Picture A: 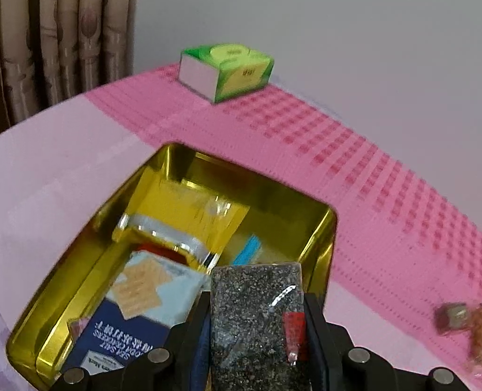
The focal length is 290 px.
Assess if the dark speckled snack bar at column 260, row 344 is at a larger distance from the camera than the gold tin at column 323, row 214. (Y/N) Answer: N
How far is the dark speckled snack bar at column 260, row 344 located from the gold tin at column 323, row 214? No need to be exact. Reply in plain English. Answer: The distance of the dark speckled snack bar at column 260, row 344 from the gold tin at column 323, row 214 is about 18 cm.
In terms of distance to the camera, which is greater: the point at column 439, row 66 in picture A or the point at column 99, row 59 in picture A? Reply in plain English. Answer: Ranking the point at column 439, row 66 in picture A and the point at column 99, row 59 in picture A by depth, the farther comes out as the point at column 99, row 59 in picture A.
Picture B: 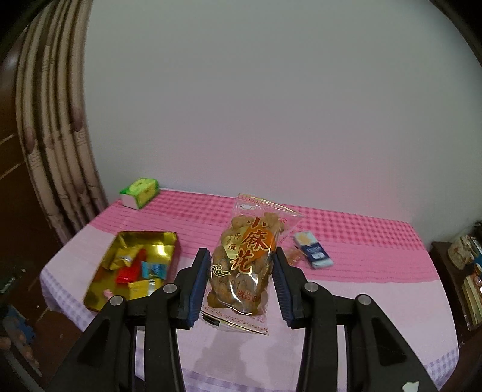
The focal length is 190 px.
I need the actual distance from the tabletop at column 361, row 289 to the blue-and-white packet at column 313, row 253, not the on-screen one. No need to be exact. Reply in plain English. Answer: In the real scene, the tabletop at column 361, row 289 and the blue-and-white packet at column 313, row 253 are separated by 15 cm, point to point.
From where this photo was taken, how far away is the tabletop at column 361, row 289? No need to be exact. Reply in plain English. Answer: In this image, the depth of the tabletop at column 361, row 289 is roughly 32 cm.
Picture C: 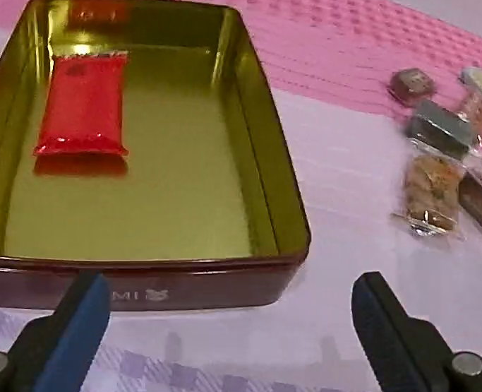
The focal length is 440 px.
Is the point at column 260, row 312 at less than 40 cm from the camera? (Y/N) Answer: Y
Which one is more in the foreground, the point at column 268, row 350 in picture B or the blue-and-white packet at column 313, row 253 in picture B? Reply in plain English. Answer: Looking at the point at column 268, row 350 in picture B and the blue-and-white packet at column 313, row 253 in picture B, the camera sits closer to the point at column 268, row 350 in picture B.
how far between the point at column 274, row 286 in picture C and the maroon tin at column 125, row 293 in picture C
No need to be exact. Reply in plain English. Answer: Measured point to point, the point at column 274, row 286 in picture C and the maroon tin at column 125, row 293 in picture C are 7 cm apart.
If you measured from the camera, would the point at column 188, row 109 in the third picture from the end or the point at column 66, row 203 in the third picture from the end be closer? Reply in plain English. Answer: The point at column 188, row 109 in the third picture from the end and the point at column 66, row 203 in the third picture from the end differ in depth, and the closer of them is the point at column 66, row 203 in the third picture from the end.
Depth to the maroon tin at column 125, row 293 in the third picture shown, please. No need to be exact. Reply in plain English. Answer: The image puts the maroon tin at column 125, row 293 in the third picture shown at a depth of 19 cm.
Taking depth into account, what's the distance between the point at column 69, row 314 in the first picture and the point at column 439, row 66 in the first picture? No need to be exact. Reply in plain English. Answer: The point at column 69, row 314 in the first picture and the point at column 439, row 66 in the first picture sit about 54 cm from each other.
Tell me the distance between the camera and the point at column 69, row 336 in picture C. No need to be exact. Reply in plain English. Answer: As far as I can tell, the point at column 69, row 336 in picture C is 8 cm from the camera.
